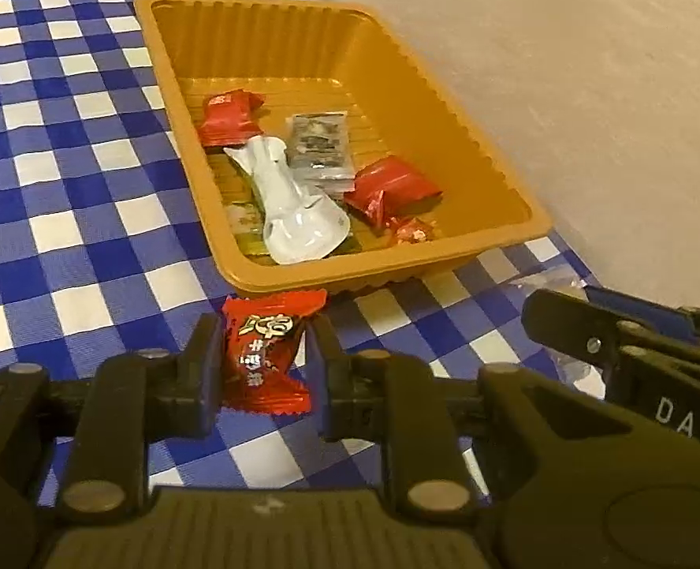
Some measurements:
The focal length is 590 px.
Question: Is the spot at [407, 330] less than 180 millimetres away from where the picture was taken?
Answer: no

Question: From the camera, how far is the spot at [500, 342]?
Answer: 374 millimetres

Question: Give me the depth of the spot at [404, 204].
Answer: 394 millimetres

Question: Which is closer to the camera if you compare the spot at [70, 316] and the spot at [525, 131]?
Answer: the spot at [70, 316]

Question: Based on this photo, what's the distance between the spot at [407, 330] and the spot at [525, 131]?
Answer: 217 millimetres

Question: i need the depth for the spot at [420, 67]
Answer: 432 millimetres

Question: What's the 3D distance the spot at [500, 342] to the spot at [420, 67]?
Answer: 216 millimetres

